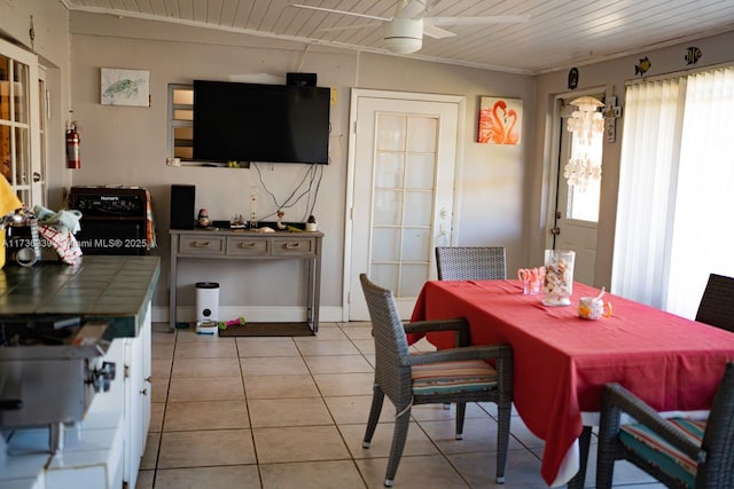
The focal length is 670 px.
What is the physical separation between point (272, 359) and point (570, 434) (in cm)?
282

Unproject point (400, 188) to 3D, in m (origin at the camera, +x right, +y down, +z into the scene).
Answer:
(0.31, -0.51, 6.12)

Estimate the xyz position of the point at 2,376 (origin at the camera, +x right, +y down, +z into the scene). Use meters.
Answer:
(-0.95, 0.34, 1.76)

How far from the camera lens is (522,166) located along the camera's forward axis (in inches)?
250

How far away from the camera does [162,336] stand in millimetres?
5340

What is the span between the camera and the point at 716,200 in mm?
4262

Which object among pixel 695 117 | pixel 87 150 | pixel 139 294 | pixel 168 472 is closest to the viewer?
pixel 139 294

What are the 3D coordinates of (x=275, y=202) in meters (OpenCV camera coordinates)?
(-0.79, -0.37, 5.84)

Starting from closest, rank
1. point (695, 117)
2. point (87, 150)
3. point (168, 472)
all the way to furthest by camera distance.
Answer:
point (168, 472)
point (695, 117)
point (87, 150)

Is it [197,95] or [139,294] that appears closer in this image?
[139,294]

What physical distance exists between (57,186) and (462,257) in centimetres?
314

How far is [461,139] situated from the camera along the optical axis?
616 cm

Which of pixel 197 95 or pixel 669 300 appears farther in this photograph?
pixel 197 95

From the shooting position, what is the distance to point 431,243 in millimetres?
6219

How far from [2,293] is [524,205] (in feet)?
16.2

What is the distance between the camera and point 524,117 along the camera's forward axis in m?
6.30

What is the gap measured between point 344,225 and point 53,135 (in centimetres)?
244

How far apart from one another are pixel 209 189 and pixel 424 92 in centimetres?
208

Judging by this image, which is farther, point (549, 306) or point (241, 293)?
point (241, 293)

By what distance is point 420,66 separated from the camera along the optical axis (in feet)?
19.6

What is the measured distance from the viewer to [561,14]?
161 inches

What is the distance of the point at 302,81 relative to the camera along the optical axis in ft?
18.6

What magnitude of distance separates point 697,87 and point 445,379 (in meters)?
2.80
